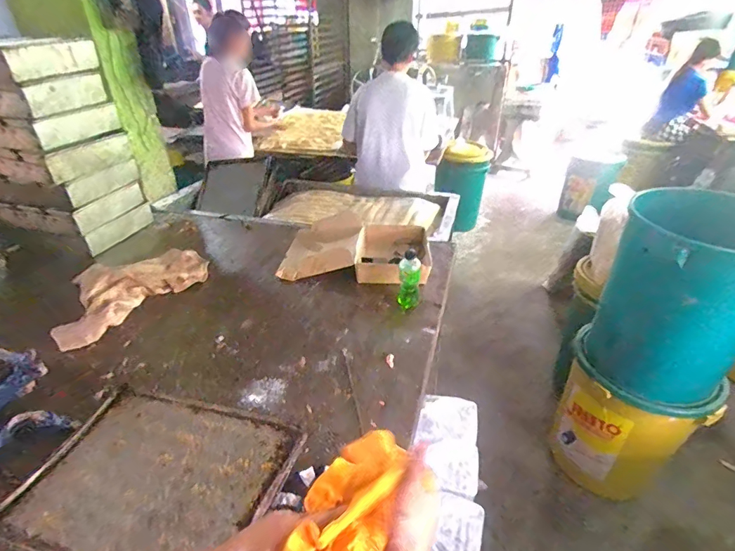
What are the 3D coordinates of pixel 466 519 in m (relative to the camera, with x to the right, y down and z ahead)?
(0.274, 0.675, 1.124)

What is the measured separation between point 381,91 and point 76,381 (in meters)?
1.735

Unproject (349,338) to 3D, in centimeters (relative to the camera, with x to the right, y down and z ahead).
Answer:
(-4.7, 16.6, 108.3)

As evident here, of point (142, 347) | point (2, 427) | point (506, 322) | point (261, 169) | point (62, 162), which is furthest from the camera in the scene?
point (506, 322)

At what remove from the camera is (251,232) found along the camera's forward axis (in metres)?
1.647

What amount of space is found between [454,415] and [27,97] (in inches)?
66.88

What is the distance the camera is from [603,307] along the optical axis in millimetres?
1434

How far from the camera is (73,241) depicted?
4.891 ft

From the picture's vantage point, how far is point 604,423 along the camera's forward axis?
4.627ft

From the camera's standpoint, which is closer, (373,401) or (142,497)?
(142,497)

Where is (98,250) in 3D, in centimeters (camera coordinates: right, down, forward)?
(-107.9, -9.8, 166.2)

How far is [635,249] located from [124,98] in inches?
74.36

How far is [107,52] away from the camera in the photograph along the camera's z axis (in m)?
1.480

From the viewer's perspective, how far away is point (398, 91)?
80.68 inches

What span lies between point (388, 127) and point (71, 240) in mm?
1472

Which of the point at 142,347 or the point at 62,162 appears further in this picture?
the point at 62,162

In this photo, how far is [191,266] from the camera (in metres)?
1.359

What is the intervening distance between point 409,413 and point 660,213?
3.294 feet

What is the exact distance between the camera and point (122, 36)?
151.8cm

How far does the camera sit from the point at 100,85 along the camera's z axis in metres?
1.475

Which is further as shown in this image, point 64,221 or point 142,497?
point 64,221

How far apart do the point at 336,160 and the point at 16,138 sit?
1.662m

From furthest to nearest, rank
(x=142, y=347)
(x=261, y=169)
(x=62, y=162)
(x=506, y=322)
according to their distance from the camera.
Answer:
(x=506, y=322) → (x=261, y=169) → (x=62, y=162) → (x=142, y=347)
